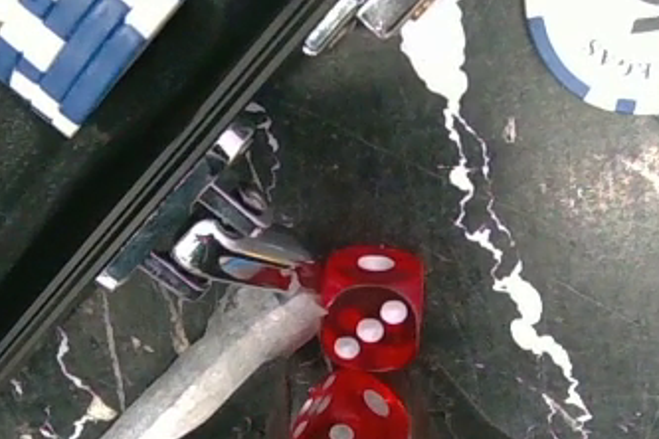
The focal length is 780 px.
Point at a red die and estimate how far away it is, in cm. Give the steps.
Pixel: (371, 283)
Edge pixels: (373, 248), (373, 370)
Size in the image = 370 - 248 = 122 px
Actual size ≈ 2.2 cm
Depth = focal length × actual size / size in the image = 780 × 2.2 / 122 = 14.1 cm
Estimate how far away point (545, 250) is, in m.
0.14
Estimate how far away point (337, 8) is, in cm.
9.5
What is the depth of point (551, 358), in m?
0.15
